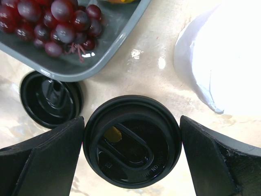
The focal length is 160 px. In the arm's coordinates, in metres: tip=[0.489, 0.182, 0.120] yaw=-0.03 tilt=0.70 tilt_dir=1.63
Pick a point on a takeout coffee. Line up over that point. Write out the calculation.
Takeout coffee: at (132, 147)
Spot straight below the gripper: (132, 119)
Error right in the image ≈ 0.002 m
Error up in the image ≈ -0.019 m
Image right, in the arm's axes = (cos(yaw), sin(yaw)) = (cos(-0.03), sin(-0.03)) = (1.000, -0.030)
Image up, in the arm's axes = (-sin(yaw), cos(yaw)) = (0.030, 1.000)
Move = error right * image right + error up * image up = 0.002 * (1.000, -0.030) + (-0.019) * (0.030, 1.000) = (0.001, -0.019) m
Target = tip + move = (0.489, 0.182) + (0.001, -0.019) = (0.490, 0.163) m
Length of the move = sqrt(0.001^2 + (-0.019)^2) = 0.019 m
Lined up to begin with (within 0.02 m)? 0.019 < 0.02, so yes
